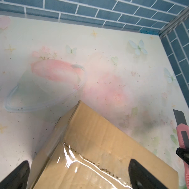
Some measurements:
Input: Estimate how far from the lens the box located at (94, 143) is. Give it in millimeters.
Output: 154
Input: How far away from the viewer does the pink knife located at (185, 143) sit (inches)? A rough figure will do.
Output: 11
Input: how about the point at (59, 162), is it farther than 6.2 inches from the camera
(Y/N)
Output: N
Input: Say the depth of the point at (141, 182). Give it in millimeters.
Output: 75
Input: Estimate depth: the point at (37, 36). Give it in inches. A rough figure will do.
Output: 14
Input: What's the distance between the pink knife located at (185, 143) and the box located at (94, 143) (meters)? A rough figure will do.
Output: 0.23
